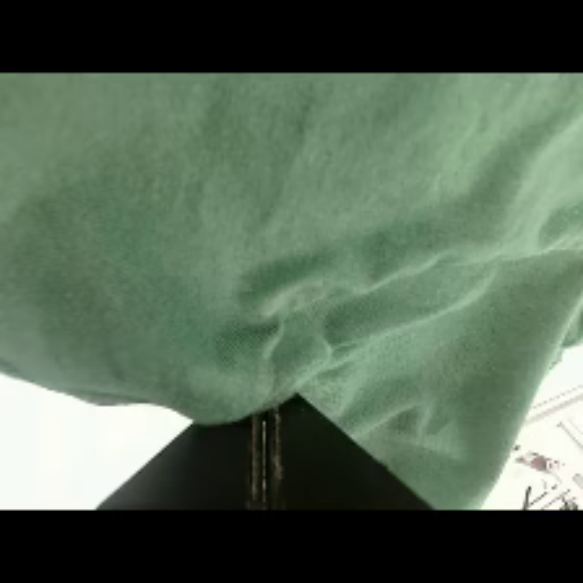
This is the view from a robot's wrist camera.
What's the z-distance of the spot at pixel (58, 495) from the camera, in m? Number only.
0.173
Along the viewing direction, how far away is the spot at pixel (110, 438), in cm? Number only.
16.4
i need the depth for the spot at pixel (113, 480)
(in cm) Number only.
18.0
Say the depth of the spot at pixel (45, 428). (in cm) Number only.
14.7
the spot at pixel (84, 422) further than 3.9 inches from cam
yes
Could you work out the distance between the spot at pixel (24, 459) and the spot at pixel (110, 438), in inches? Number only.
0.8
